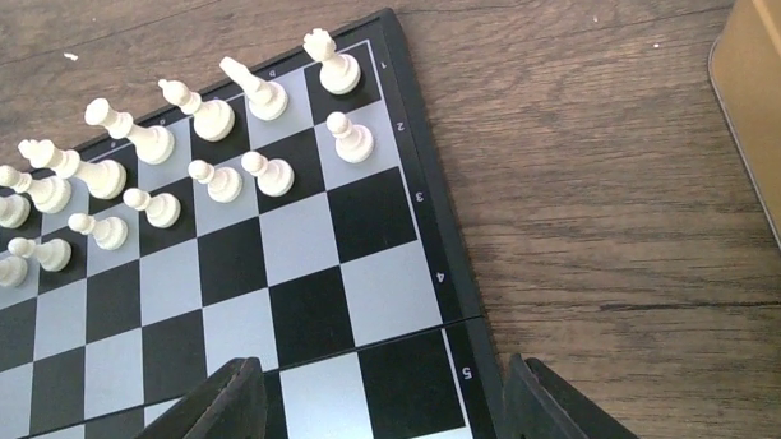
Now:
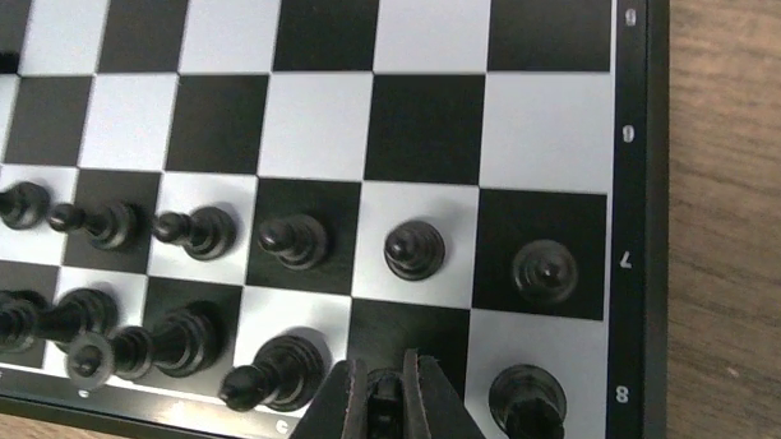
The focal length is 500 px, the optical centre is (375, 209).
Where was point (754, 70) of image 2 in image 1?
[583, 372]
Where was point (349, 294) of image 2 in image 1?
out of view
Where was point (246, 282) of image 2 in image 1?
out of view
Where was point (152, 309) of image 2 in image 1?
out of view
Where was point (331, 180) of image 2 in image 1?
out of view
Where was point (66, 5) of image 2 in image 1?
out of view
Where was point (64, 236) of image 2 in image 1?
out of view
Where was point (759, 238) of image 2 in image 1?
out of view
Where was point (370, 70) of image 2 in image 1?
out of view
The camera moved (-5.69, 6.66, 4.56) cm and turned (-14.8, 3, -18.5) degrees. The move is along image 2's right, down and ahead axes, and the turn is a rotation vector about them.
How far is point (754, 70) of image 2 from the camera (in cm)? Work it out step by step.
Same point in image 1: (583, 372)
Lens distortion: small
Without the rotation = (583, 372) rotated by (14.8, -3, 18.5) degrees = (504, 286)
Parallax in x = 504 - 754 = -250 px
Pixels from centre = 504 - 375 = 129 px
Depth = (focal length * move right - pixels from centre * move ahead) / parallax = (500 * (-5.69) - 129 * 4.56) / (-250) = (-2845 - 588.24) / (-250) = -3433.24 / (-250) = 13.7 cm
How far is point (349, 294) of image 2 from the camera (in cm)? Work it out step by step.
Same point in image 1: out of view, so can't triangulate
Estimated depth ≈ 13.3 cm
